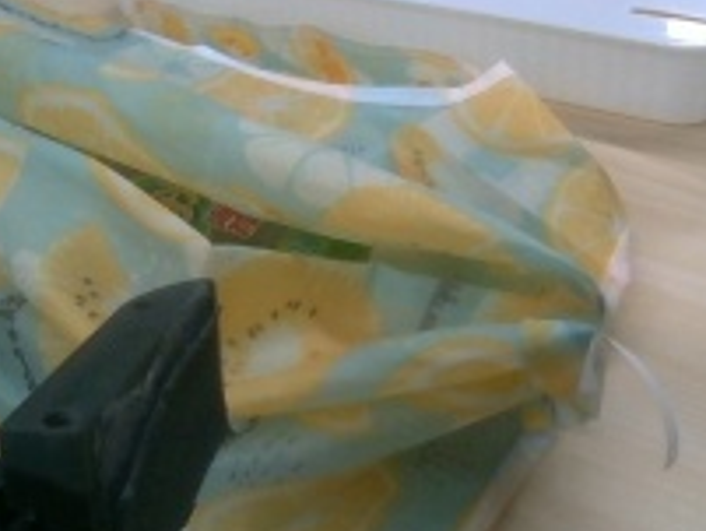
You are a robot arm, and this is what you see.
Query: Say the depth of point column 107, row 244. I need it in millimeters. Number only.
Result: 166
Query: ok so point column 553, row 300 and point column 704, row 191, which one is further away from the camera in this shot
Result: point column 704, row 191
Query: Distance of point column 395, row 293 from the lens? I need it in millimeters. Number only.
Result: 161
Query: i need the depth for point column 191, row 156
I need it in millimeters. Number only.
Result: 166
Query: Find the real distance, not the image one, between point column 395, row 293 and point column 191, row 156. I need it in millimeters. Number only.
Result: 52
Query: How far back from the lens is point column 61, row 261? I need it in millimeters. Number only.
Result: 164
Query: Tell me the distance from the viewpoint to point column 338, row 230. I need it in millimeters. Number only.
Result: 158
